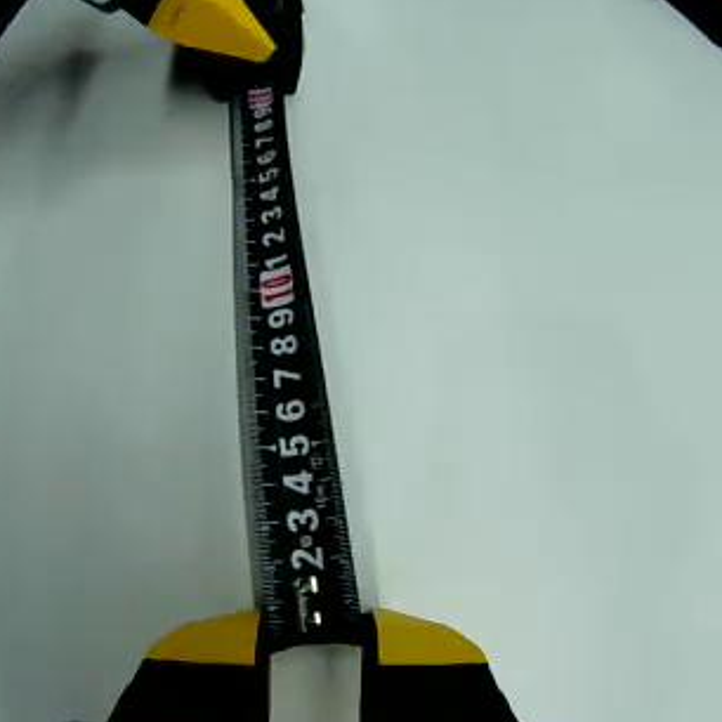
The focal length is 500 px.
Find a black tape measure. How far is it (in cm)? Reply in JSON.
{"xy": [298, 520], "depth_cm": 11.4}
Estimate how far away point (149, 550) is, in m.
0.130
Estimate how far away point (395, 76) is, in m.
0.202
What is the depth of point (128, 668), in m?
0.117
